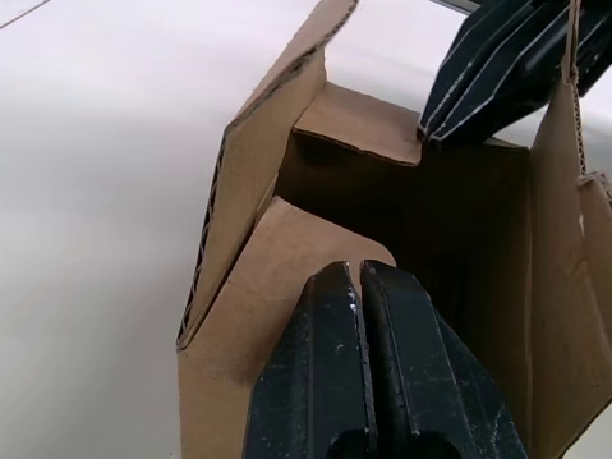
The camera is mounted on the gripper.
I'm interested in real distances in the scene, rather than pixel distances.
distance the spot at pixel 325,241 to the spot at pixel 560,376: 5 centimetres
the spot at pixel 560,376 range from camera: 8 centimetres
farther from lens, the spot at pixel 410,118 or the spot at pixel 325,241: the spot at pixel 410,118
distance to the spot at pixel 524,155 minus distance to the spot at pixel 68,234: -4 centimetres
